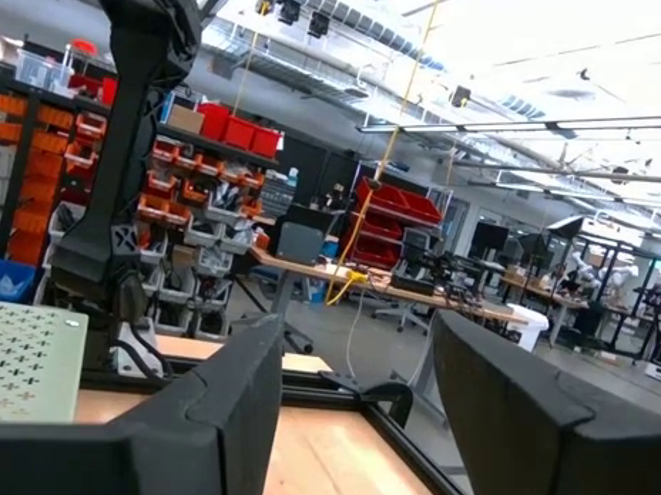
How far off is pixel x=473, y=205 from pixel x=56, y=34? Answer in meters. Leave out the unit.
4.62
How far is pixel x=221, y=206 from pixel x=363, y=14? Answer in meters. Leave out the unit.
2.85
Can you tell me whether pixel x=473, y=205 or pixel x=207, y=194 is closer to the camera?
pixel x=207, y=194
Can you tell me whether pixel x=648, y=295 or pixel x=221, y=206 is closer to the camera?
pixel x=221, y=206
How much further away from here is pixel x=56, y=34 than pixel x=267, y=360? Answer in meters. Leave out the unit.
4.03
